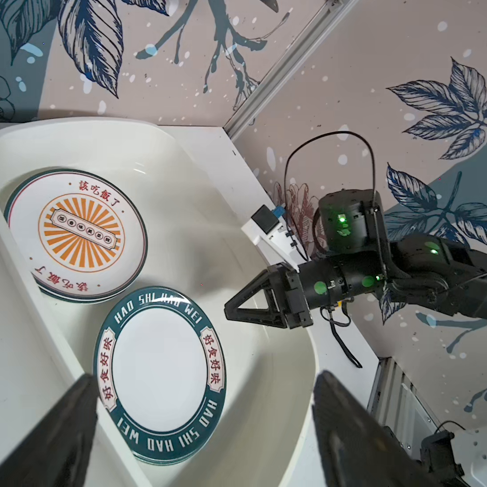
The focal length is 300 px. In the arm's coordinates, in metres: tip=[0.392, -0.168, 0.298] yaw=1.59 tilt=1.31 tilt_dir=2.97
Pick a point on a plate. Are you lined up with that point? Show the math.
Plate: at (160, 374)
Spot straight below the gripper: (19, 479)
Error right in the image ≈ 0.127 m
Error up in the image ≈ 0.103 m
Image right, in the arm's axes = (cos(yaw), sin(yaw)) = (cos(1.59), sin(1.59)) = (-0.019, 1.000)
Image up, in the arm's axes = (-sin(yaw), cos(yaw)) = (-1.000, -0.019)
Move = error right × image right + error up × image up = 0.127 × (-0.019, 1.000) + 0.103 × (-1.000, -0.019) = (-0.105, 0.125) m
New position = tip + move = (0.392, -0.168) + (-0.105, 0.125) = (0.287, -0.043) m
Length of the move = √((-0.105)² + 0.125²) = 0.163 m
Lined up (within 0.02 m)? 0.163 ≥ 0.02, so no
